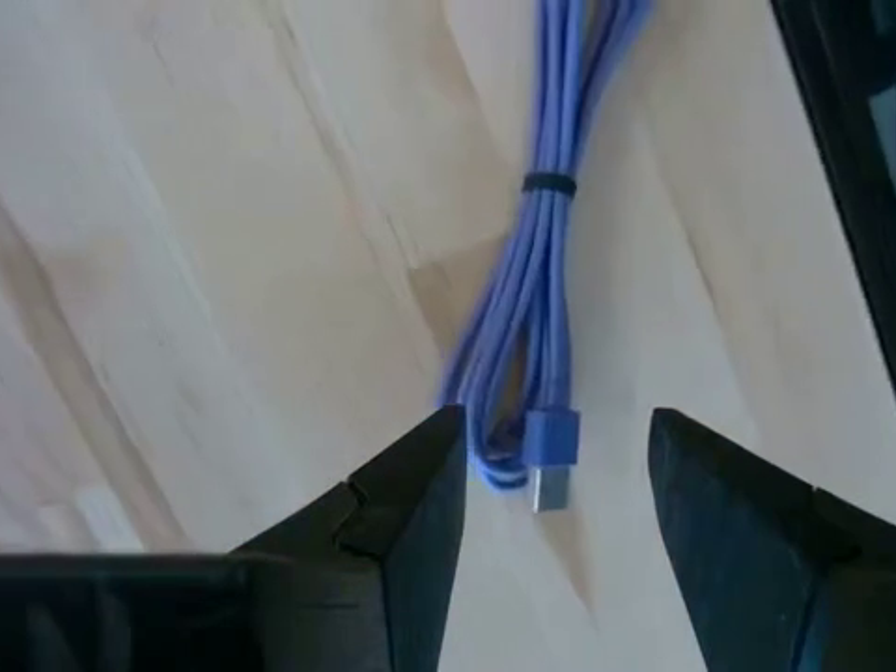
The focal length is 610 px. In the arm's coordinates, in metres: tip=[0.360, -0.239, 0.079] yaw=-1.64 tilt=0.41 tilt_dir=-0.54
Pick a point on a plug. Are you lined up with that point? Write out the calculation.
Plug: pixel (553, 448)
Going straight down, the gripper lands at: (503, 414)
Error right in the image ~ 0.013 m
Error up in the image ~ -0.009 m
Image right, in the arm's axes = (cos(yaw), sin(yaw)) = (cos(-1.64), sin(-1.64)) = (-0.069, -0.998)
Image up, in the arm's axes = (-sin(yaw), cos(yaw)) = (0.998, -0.069)
Move = error right * image right + error up * image up = 0.013 * (-0.069, -0.998) + (-0.009) * (0.998, -0.069) = (-0.010, -0.012) m
Target = tip + move = (0.360, -0.239) + (-0.010, -0.012) = (0.350, -0.251) m
Distance to move = sqrt((-0.010)**2 + (-0.012)**2) = 0.016 m
Lined up (within 0.02 m)? 0.016 < 0.02, so yes
